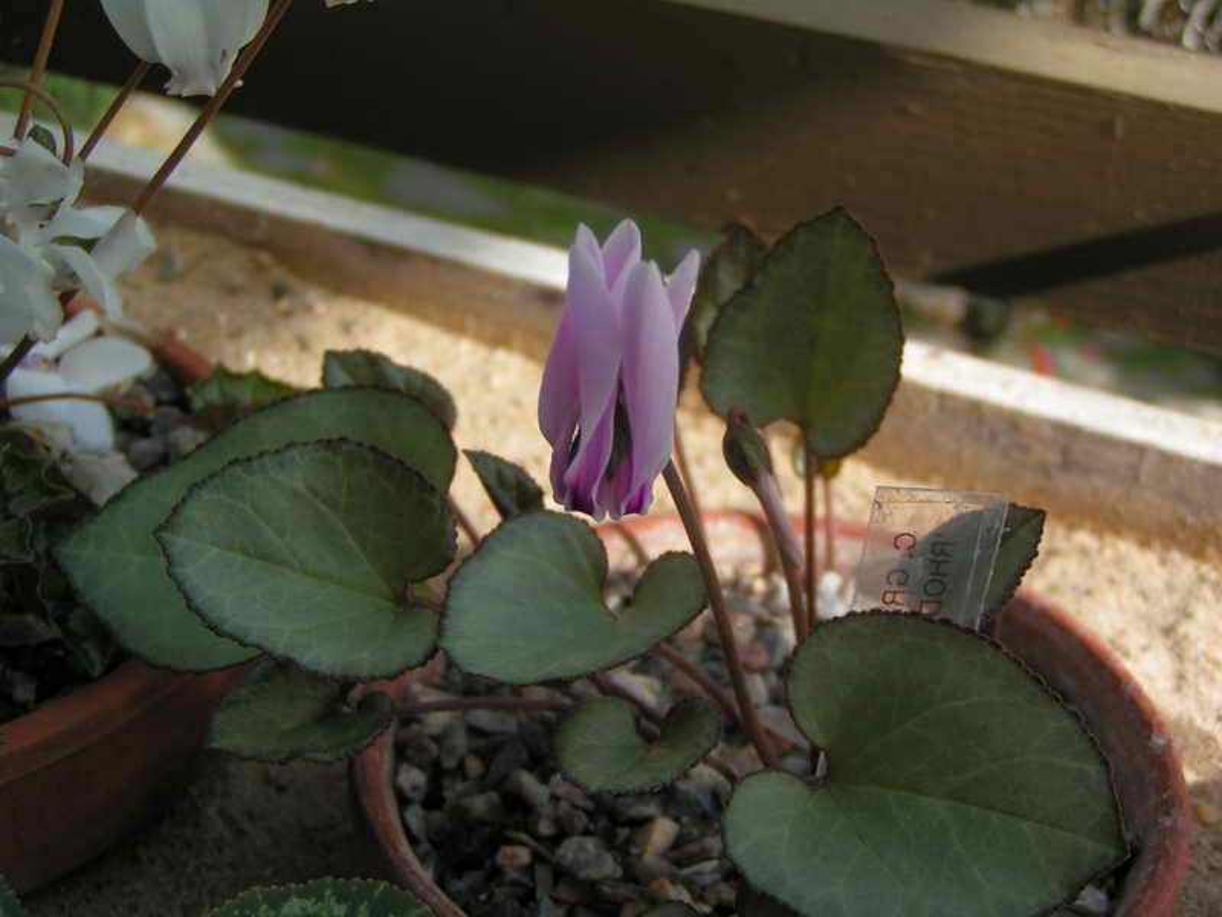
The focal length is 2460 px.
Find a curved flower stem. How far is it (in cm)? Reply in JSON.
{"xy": [720, 615], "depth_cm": 33.6}
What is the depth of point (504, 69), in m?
0.519
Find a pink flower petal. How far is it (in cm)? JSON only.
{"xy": [649, 372], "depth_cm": 29.0}
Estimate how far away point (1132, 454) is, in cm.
47.0
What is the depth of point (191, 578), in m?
0.323
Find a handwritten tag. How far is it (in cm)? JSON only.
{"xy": [931, 552], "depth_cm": 33.0}
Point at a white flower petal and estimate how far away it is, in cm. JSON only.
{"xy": [104, 364], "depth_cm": 38.7}
